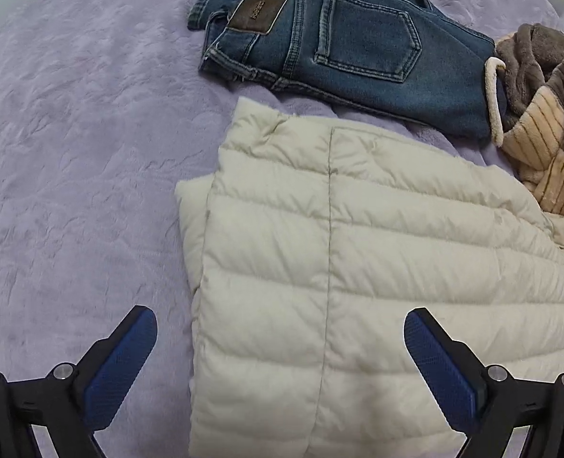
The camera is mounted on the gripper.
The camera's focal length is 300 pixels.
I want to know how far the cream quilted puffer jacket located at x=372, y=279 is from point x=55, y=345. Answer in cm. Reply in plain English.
The Euclidean distance from the cream quilted puffer jacket located at x=372, y=279 to point x=55, y=345 measures 24.1 cm.

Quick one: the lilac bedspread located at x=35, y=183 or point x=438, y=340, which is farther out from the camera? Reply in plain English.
Comparing the lilac bedspread located at x=35, y=183 and point x=438, y=340, the more distant object is the lilac bedspread located at x=35, y=183.

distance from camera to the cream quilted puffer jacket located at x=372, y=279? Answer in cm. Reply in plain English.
Along the camera's viewing axis, the cream quilted puffer jacket located at x=372, y=279 is 16.6 cm out.

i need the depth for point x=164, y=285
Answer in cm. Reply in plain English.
Relative to the camera, point x=164, y=285 sits at a depth of 20.8 cm.

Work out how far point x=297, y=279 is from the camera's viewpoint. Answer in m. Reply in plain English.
The z-distance from the camera to point x=297, y=279 is 0.162 m.

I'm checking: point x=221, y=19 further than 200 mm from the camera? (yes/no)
yes

